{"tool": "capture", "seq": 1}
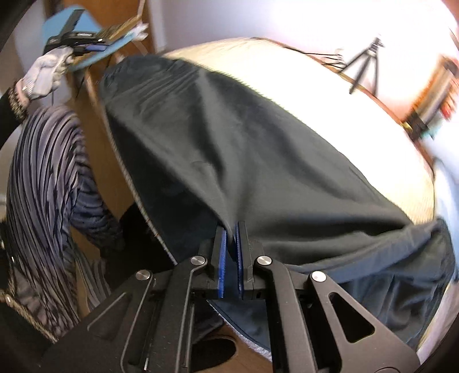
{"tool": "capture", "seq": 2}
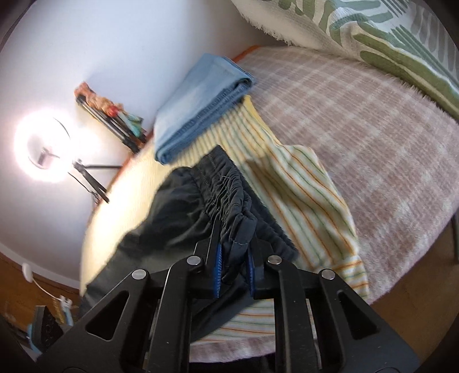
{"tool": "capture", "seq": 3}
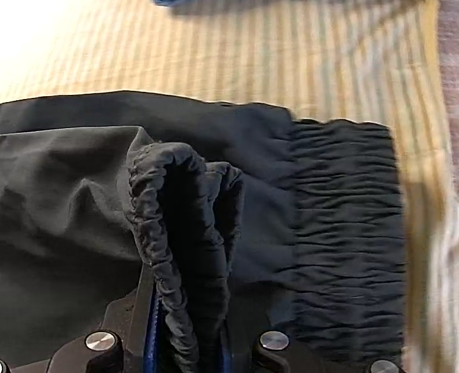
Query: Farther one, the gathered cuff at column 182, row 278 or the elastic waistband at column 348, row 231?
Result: elastic waistband
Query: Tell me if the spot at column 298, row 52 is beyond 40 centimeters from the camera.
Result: No.
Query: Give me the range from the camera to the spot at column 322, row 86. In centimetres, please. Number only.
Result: 21.7
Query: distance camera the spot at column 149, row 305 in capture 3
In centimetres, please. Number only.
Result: 8.9
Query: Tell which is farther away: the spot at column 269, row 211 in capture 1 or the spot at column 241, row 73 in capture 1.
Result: spot at column 241, row 73 in capture 1
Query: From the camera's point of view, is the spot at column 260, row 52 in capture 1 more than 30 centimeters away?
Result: Yes.
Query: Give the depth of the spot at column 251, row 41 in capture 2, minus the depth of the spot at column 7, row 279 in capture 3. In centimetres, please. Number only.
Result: 25.8
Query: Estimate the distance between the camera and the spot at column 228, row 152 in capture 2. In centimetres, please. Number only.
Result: 25.8
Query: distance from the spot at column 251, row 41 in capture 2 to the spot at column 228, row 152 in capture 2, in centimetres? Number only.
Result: 49.4
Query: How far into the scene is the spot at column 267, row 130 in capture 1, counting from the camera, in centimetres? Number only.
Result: 20.2
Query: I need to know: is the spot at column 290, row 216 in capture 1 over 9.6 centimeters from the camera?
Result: Yes.
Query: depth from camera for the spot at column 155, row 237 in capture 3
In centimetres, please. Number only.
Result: 8.1
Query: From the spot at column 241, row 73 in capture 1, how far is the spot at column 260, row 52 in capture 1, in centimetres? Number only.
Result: 16.7
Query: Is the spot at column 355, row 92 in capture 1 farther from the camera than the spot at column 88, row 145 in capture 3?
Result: Yes.
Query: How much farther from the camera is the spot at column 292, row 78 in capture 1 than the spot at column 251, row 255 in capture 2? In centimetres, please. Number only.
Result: 23.0
